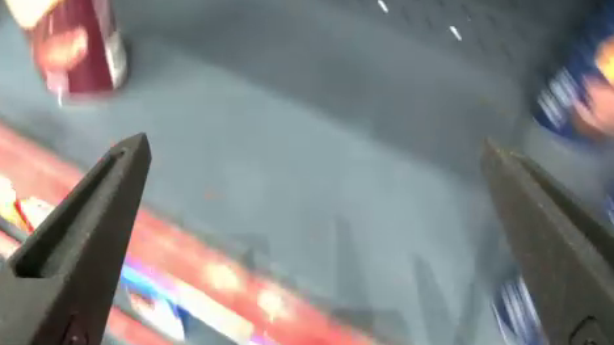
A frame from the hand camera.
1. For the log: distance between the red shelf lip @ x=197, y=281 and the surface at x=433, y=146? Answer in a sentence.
A straight line from the red shelf lip @ x=197, y=281 to the surface at x=433, y=146 would be 20.7 cm long.
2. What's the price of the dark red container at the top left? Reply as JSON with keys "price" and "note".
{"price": null, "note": "can't tell, no readable price for it in the photo"}
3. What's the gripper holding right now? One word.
Nothing
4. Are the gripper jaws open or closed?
The jaws are wide open.
